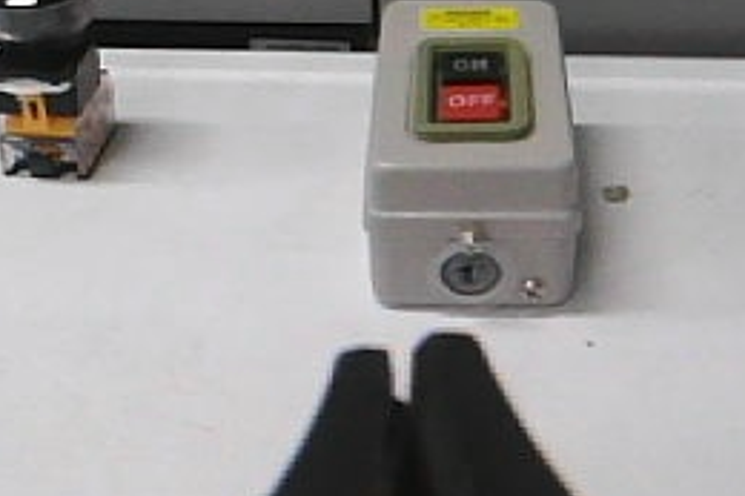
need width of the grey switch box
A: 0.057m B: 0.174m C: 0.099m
A

